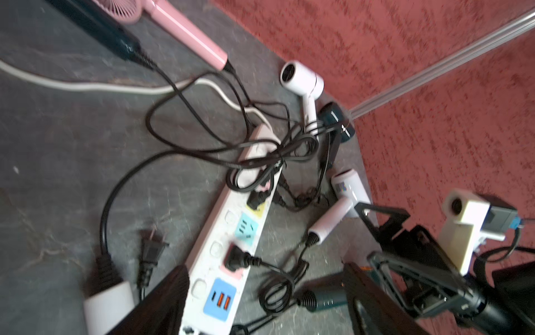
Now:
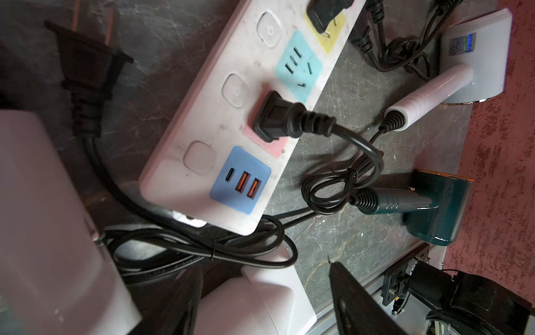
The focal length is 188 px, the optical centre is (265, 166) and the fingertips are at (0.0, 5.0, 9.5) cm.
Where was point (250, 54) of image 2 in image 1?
[222, 230]
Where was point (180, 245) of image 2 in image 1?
out of view
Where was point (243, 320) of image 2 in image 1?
out of view
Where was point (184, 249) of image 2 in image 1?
out of view
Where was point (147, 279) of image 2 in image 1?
out of view
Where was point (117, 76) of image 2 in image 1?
[161, 253]
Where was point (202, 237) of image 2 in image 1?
out of view
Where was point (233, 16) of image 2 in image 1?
[213, 213]
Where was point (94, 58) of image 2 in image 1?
[157, 249]
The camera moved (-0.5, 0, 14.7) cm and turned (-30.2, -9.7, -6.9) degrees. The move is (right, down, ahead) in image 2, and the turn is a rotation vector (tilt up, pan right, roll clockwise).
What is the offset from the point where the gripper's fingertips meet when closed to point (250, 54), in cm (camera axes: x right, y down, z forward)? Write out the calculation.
Same point in image 1: (222, 230)
Lens distortion: small, but non-square pixels can throw off triangulation
Depth ≈ 11.1 cm
Right of the camera ≈ -0.9 cm
Down from the camera ≈ -6.2 cm
Offset = (right, down, depth) - fingertips = (-0.9, -6.2, 11.1) - (0.0, 5.0, 9.5) = (-0.9, -11.2, 1.6) cm
Between the fingers? no
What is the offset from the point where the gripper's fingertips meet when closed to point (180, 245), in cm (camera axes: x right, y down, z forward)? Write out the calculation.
Same point in image 1: out of view, so can't triangulate
Depth ≈ 12.2 cm
Right of the camera ≈ -5.5 cm
Down from the camera ≈ 4.8 cm
Offset = (right, down, depth) - fingertips = (-5.5, 4.8, 12.2) - (0.0, 5.0, 9.5) = (-5.5, -0.2, 2.7) cm
Between the fingers? no
